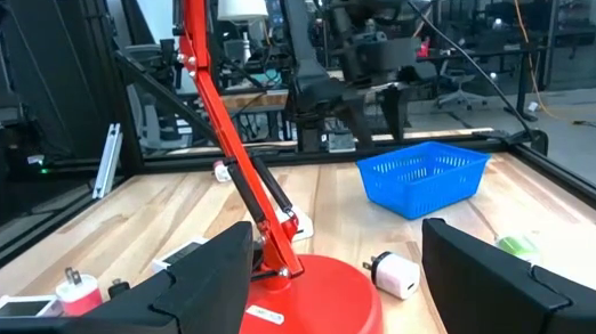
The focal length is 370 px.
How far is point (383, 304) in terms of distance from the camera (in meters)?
0.331

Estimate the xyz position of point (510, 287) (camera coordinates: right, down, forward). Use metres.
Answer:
(0.039, 0.022, 0.066)

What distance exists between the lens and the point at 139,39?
3892 mm

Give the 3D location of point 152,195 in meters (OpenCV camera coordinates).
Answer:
(-0.246, 0.049, 0.644)

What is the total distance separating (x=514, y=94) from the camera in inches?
147.61

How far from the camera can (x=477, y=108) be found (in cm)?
403.8

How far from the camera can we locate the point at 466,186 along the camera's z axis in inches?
19.70

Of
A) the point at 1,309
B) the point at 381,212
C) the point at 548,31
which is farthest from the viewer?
the point at 548,31

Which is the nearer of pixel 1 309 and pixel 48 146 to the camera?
pixel 1 309

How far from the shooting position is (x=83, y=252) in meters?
0.472

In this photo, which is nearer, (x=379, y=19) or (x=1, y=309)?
(x=1, y=309)

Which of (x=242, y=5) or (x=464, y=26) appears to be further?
(x=464, y=26)

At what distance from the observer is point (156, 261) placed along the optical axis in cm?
42.0

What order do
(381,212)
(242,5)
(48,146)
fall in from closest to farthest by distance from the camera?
(381,212) < (48,146) < (242,5)

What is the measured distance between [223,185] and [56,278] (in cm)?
29.2

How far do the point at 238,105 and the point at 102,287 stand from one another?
4.748 ft

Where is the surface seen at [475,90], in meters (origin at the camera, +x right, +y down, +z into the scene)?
(2.026, -0.871, 4.248)

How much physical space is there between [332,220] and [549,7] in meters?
4.198

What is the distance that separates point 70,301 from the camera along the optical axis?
333 millimetres

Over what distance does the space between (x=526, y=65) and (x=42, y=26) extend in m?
4.354

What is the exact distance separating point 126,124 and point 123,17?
3.710 meters

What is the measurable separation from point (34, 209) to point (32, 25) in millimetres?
1421

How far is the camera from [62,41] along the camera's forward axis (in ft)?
10.792
